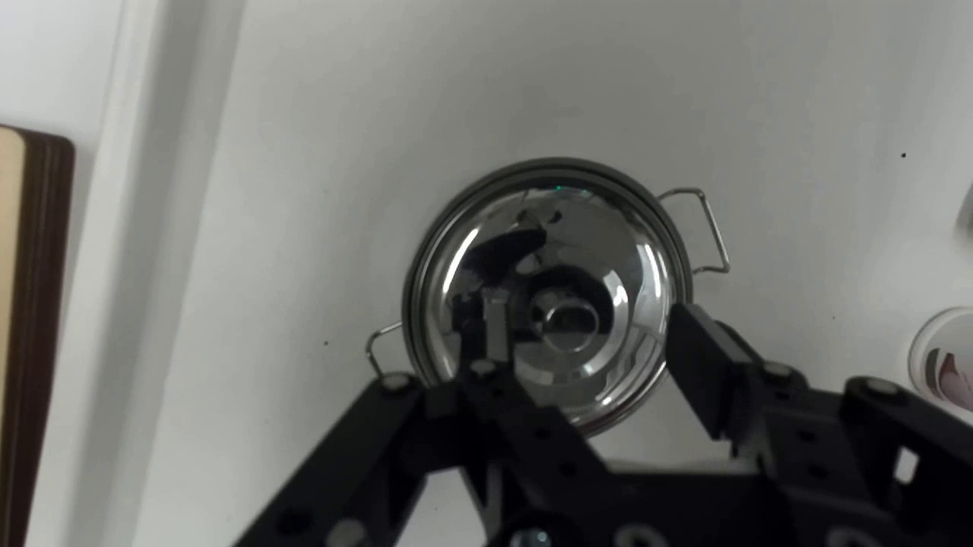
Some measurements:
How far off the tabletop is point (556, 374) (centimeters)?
It's 4.1 centimetres up.
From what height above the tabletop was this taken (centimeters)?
The camera is at 21.8 centimetres.
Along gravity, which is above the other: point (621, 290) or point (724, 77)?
It's point (621, 290).
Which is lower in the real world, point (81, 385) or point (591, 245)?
It's point (81, 385).
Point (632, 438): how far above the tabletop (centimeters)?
Its height is 0.0 centimetres.
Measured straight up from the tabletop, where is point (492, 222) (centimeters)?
Its height is 2.9 centimetres.
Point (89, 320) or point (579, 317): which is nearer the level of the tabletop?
It's point (89, 320).
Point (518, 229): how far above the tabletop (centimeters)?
It's 3.1 centimetres up.
